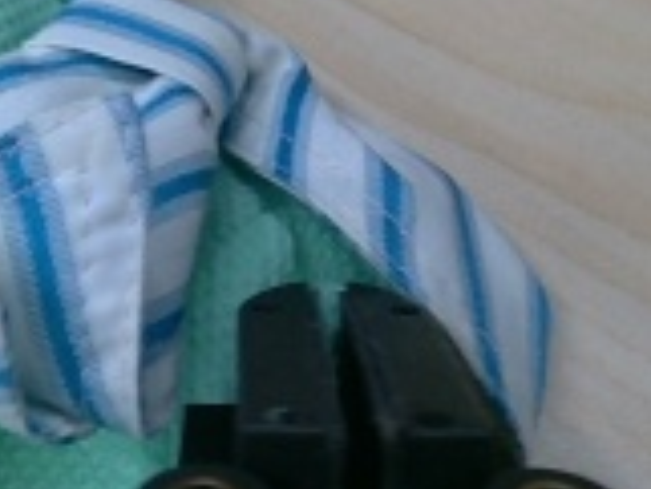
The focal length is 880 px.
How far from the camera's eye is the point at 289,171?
0.116m

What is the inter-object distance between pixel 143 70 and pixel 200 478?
0.063 m

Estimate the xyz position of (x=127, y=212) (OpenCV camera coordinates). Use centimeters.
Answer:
(-2.3, -0.4, 10.2)

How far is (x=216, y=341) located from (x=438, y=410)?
0.145 feet

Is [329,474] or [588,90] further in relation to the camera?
[588,90]

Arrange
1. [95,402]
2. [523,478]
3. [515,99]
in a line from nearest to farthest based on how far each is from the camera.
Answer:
[523,478], [95,402], [515,99]

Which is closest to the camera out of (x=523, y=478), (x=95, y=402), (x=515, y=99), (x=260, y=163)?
(x=523, y=478)

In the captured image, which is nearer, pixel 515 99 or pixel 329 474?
pixel 329 474

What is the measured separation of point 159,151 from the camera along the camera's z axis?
10.7 cm

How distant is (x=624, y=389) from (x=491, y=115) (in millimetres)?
49

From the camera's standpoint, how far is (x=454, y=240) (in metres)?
0.112

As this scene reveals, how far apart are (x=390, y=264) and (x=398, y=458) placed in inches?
1.47

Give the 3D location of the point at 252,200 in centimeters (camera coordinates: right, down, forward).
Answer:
(-1.1, -0.6, 12.6)

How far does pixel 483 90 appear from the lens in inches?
5.89

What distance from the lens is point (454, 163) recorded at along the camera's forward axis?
144 millimetres

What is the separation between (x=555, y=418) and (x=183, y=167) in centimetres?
6.1

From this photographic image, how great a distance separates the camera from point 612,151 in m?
0.145

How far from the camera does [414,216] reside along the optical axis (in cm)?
11.1

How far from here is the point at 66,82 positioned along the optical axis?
11.2 centimetres

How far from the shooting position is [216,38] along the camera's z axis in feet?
0.403

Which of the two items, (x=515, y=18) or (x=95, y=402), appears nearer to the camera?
(x=95, y=402)

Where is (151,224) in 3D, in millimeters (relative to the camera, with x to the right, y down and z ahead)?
(-21, -2, 103)

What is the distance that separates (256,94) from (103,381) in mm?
53
